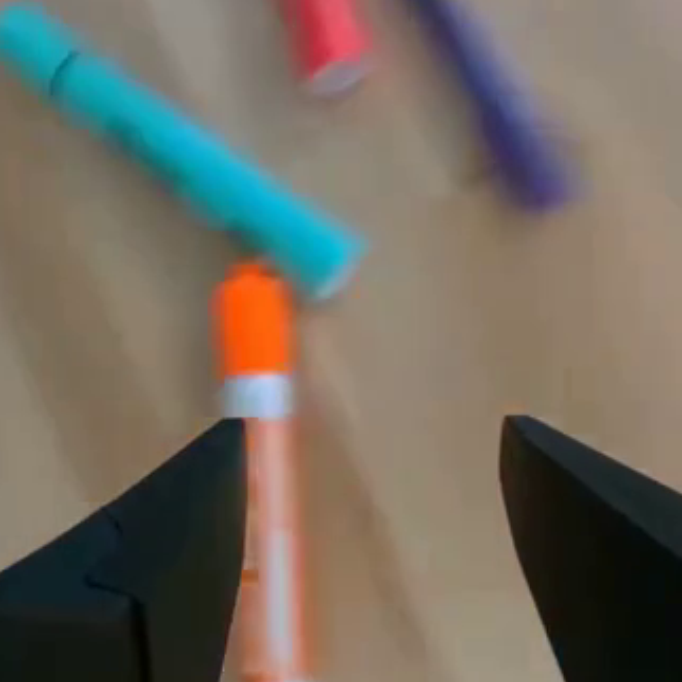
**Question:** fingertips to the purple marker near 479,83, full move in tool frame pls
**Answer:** Right 3.1 centimeters, then up 5.4 centimeters, then forward 9.7 centimeters.

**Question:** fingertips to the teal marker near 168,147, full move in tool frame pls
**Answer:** Left 5.2 centimeters, then up 3.8 centimeters, then forward 9.5 centimeters.

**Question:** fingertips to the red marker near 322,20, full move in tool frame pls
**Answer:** Left 1.0 centimeters, then up 6.9 centimeters, then forward 9.8 centimeters.

